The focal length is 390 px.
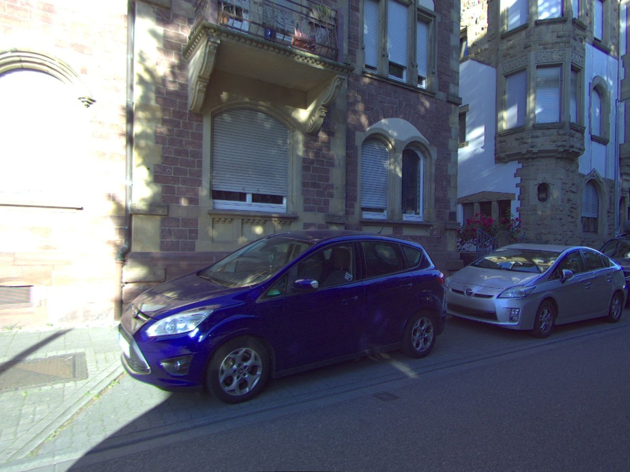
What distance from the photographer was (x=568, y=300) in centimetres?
696

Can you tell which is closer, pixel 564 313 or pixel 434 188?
pixel 564 313

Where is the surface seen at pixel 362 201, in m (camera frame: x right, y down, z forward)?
(1.16, -0.83, 9.66)

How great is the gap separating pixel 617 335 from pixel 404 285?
14.5ft

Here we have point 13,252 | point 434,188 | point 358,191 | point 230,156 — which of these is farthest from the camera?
point 434,188

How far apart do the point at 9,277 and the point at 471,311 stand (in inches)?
287

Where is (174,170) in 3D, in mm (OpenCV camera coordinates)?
(-2454, -1094, 6667)

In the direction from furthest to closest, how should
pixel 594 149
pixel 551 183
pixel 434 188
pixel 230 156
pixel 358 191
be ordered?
pixel 594 149 → pixel 551 183 → pixel 434 188 → pixel 358 191 → pixel 230 156

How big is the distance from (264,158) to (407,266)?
4.02 m

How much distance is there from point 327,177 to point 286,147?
3.65ft

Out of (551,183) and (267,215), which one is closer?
(267,215)

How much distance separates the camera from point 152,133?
639cm

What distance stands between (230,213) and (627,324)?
7.76 m

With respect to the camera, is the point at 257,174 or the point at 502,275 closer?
the point at 502,275

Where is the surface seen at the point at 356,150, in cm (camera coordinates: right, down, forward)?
(98, -196, 930)

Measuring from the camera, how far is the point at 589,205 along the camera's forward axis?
16329 millimetres

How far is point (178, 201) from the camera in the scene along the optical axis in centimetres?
671

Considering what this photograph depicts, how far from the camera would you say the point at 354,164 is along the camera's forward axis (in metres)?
9.20

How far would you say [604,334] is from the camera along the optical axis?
6.85 metres

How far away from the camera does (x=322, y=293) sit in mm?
4212

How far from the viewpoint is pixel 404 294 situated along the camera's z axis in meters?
4.98

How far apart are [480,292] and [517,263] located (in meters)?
2.52

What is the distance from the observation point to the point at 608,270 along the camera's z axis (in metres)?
8.19
